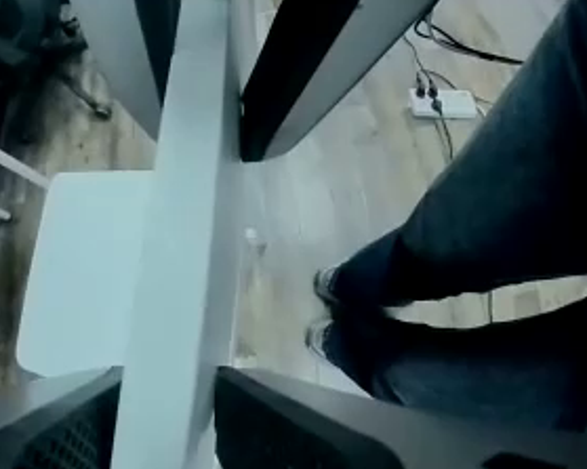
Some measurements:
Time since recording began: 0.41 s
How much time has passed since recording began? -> 0.41 s have passed since recording began.
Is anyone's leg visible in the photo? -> Yes, a person's legs can be seen on the right side.
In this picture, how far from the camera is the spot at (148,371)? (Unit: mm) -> Around 63 millimeters
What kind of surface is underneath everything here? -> A light wood-look floor.
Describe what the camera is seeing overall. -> The camera looks at an indoor area with a long pale beam and a flat white panel on the left, and dark and grey parts around the edges. On the right are the legs of someone in dark trousers and shoes. A white power strip with dark plugs and cables lies near the top right.
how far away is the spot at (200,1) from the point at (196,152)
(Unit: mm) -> Around 60 millimeters
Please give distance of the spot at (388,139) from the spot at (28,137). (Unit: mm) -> Around 1330 millimeters
